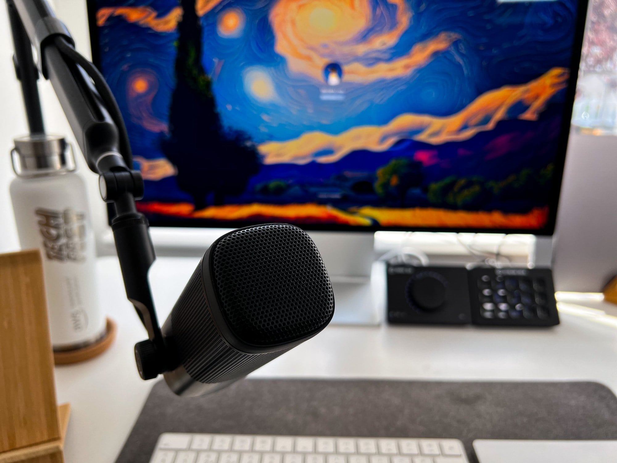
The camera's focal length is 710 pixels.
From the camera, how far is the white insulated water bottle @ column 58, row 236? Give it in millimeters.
From where the picture was taken, the white insulated water bottle @ column 58, row 236 is about 796mm away.
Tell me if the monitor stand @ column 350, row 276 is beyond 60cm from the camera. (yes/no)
Yes.
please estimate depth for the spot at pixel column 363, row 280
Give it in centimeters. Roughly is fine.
The spot at pixel column 363, row 280 has a depth from the camera of 103cm.
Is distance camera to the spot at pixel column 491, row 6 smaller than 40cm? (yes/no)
No.
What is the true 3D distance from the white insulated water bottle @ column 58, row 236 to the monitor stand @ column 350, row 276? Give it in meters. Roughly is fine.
Taking depth into account, the white insulated water bottle @ column 58, row 236 and the monitor stand @ column 350, row 276 are 0.42m apart.
